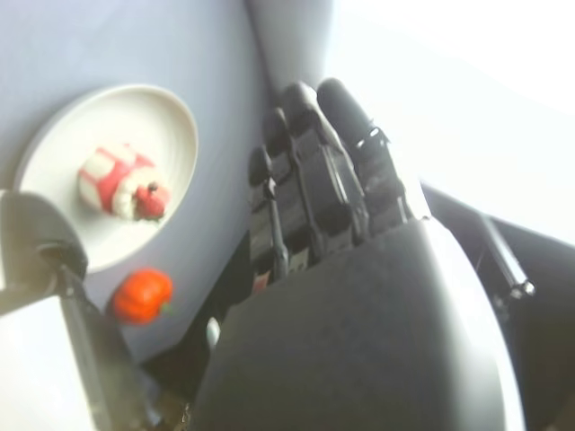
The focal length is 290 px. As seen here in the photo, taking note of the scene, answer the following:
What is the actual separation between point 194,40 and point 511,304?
523 millimetres

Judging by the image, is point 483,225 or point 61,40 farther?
point 483,225

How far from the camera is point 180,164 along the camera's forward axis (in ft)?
1.21

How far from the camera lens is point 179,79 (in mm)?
328

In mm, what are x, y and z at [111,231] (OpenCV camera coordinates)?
(-216, 2, 326)

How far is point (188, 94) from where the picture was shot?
35.1cm

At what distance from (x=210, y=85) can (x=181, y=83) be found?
5.3cm

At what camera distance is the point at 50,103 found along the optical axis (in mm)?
225

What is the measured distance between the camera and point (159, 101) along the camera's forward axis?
0.28 meters

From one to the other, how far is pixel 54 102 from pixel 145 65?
92 millimetres

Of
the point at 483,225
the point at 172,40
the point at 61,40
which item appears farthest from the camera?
the point at 483,225

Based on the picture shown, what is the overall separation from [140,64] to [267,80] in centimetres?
25.4

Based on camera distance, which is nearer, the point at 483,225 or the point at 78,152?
the point at 78,152

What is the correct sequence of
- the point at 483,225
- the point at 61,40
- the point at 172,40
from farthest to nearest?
the point at 483,225 > the point at 172,40 > the point at 61,40

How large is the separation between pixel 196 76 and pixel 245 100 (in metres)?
0.12

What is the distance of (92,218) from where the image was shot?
0.985 feet

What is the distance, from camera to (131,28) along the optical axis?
0.838 feet

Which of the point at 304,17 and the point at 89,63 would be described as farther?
the point at 304,17

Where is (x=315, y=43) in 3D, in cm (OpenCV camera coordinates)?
(1.0, -22.3, 35.4)

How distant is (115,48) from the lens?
252 mm

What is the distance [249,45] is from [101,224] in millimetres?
299

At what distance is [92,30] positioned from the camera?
22.8 cm

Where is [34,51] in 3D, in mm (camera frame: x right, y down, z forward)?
(-194, -126, 203)
